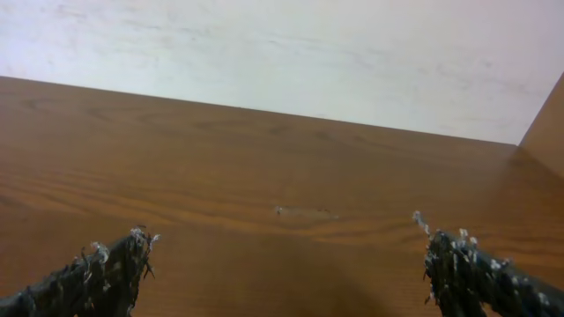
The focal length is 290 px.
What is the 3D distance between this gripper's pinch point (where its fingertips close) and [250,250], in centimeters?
21.9

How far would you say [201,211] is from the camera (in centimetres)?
34.0

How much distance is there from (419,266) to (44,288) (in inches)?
13.33

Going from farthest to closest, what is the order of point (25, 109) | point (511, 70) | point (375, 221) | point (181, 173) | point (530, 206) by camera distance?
point (511, 70)
point (25, 109)
point (530, 206)
point (181, 173)
point (375, 221)

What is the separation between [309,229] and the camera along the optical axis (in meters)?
0.340

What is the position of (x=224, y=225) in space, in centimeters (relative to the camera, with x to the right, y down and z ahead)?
(-6.3, 7.9, 32.6)

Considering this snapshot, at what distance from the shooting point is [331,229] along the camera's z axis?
1.132 feet

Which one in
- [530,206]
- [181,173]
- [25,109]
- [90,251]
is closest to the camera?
[90,251]

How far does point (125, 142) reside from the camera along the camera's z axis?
444 mm

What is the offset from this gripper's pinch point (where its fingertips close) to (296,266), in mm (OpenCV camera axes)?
(18, 77, 197)

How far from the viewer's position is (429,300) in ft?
0.913

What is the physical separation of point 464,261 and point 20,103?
67.4 cm

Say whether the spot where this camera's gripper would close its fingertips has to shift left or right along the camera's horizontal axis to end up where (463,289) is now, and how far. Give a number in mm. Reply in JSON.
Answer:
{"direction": "right", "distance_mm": 51}

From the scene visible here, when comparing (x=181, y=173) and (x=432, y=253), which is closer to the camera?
(x=432, y=253)

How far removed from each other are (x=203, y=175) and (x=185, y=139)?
105 mm

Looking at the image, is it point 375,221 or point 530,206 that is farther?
point 530,206

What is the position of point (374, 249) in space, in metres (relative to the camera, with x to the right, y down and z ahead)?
(0.109, 0.106, 0.325)

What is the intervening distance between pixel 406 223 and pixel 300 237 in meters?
0.148

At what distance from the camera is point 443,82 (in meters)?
0.580

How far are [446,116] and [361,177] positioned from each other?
1.024 feet

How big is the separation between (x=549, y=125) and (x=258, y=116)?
1.957 feet

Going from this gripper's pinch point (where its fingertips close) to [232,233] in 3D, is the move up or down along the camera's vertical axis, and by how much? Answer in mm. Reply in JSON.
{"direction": "down", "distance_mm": 51}

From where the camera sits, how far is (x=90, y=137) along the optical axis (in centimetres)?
44.0

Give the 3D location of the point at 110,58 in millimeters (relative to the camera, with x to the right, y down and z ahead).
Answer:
(-338, -197, 568)

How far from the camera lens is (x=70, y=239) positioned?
281mm

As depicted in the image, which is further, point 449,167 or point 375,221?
point 449,167

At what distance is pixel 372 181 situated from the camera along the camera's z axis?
17.47 inches
